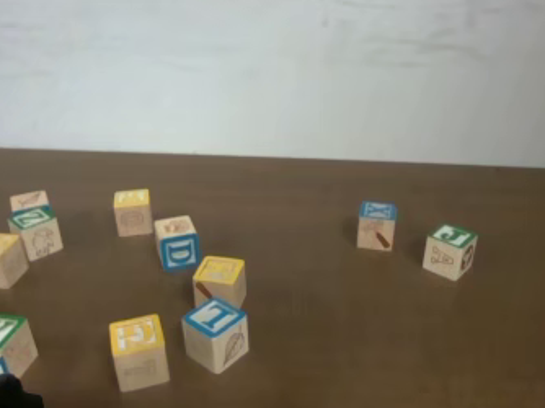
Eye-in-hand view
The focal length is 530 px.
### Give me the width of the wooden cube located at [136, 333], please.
~0.030 m.

